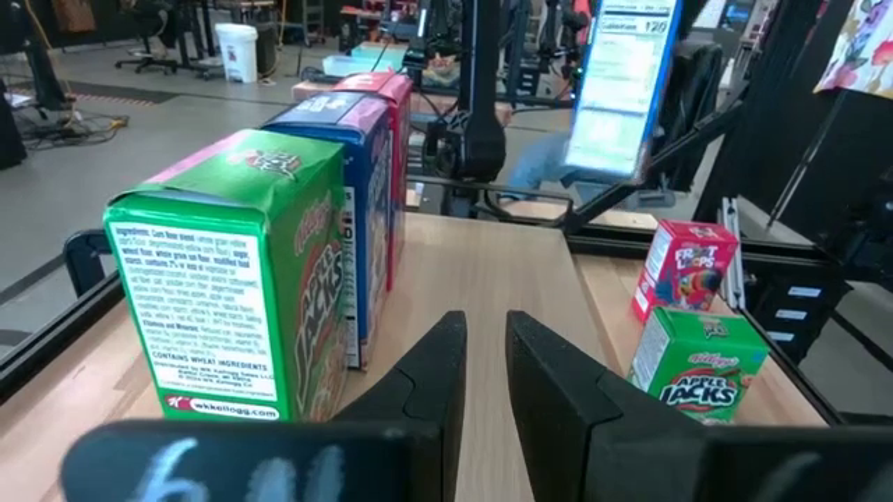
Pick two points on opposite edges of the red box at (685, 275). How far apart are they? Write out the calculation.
Physical span ≈ 8.4 cm
Opposite edges: (646, 261), (718, 287)
Span in pixels = sqrt((718 - 646)^2 + (287 - 261)^2) = 77 px
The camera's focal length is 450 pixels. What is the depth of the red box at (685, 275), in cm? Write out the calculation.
Distance = focal length * physical span / span in pixels = 450 * 8.4 / 77 = 49.1 cm
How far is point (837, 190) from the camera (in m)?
2.777
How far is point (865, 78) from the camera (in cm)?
256.0
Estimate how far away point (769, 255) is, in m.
0.691
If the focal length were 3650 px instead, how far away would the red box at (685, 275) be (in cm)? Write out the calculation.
Distance = focal length * physical span / span in pixels = 3650 * 8.4 / 77 = 398.2 cm
